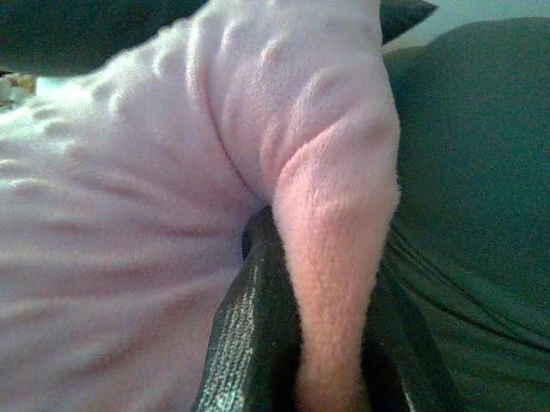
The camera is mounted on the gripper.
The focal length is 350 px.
How far into the scene is the surface at (4,133), counting from the camera?
=> The depth is 117 mm.
How far does the surface at (96,388) lie from the point of view of this shot?
=> 79 mm from the camera.
Give me the range from the camera to the surface at (157,105).
=> Close to 106 mm.
Between the surface at (32,341) and the surface at (227,352), which is at greater depth?
=> The farther one is the surface at (32,341).
Estimate the distance from the camera to the surface at (94,264).
=> About 90 mm from the camera.
